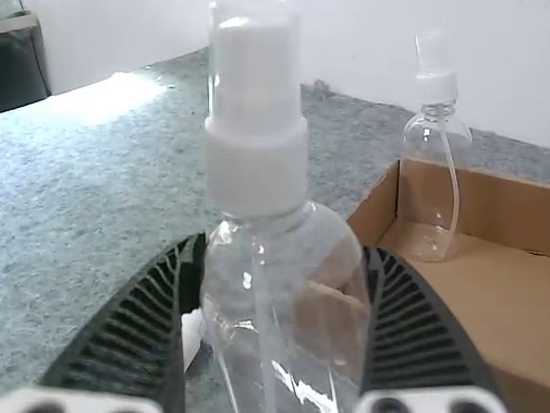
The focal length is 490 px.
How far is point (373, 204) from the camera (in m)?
0.312
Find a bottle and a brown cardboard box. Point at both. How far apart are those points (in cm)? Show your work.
Bottle: at (436, 137), depth ≈ 29.8 cm
Brown cardboard box: at (536, 282), depth ≈ 29.5 cm
Offset across the image ≈ 10.5 cm
Depth offset = 29.8 − 29.5 = 0.3 cm
Straight-line distance = √(offset across the image² + depth offset²) = √(10.5² + 0.3²) = 10.5 cm
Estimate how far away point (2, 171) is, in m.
0.448
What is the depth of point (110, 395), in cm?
7.6
